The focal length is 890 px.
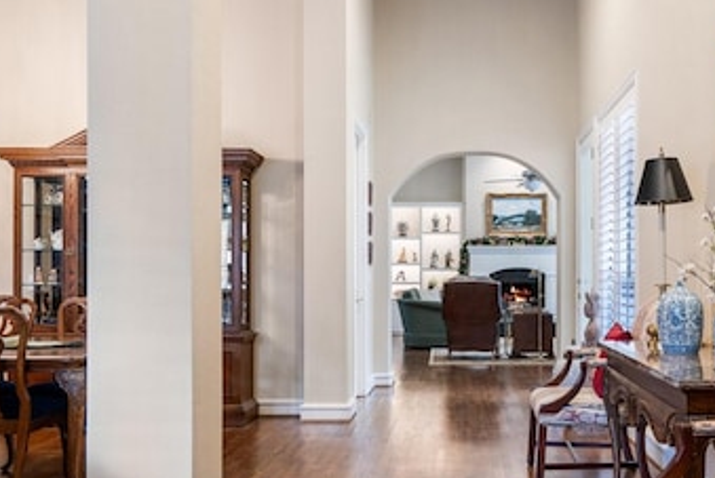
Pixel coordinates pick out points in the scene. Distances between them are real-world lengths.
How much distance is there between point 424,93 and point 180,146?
5.94m

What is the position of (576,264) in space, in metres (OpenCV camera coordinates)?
(2.13, 0.25, 8.48)

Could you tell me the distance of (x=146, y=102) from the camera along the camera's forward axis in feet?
9.91

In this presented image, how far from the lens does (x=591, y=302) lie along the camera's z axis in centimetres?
618

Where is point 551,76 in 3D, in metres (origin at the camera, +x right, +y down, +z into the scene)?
(1.89, -1.58, 8.53)

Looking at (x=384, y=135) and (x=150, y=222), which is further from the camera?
(x=384, y=135)

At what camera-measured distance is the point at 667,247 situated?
16.0 ft

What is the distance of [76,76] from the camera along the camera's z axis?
741 cm

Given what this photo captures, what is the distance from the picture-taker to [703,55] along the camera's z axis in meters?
4.14

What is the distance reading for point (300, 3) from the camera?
7.28 meters

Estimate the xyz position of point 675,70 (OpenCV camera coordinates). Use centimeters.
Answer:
(172, -92, 466)

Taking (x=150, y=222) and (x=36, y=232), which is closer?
(x=150, y=222)

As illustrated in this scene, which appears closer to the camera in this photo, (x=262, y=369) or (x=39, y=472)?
(x=39, y=472)

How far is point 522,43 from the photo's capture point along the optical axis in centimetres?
855

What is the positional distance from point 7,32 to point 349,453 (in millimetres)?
4446

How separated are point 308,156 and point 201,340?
3912mm

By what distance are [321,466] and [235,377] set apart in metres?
1.75

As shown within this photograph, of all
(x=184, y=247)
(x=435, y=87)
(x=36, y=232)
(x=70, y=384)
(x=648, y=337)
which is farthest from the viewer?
(x=435, y=87)

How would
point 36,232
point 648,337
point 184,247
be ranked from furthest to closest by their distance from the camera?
point 36,232 → point 648,337 → point 184,247

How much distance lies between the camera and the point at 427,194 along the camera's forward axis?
53.0ft

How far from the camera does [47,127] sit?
7.44 meters

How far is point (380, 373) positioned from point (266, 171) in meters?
2.55

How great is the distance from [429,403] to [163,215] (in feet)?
16.4
